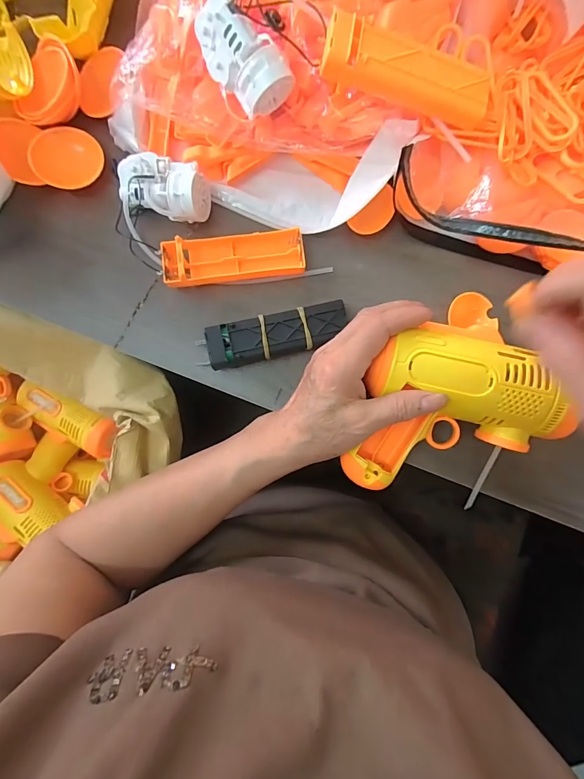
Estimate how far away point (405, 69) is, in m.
0.222
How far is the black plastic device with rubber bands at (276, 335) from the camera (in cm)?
28.7
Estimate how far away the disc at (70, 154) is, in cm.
29.9
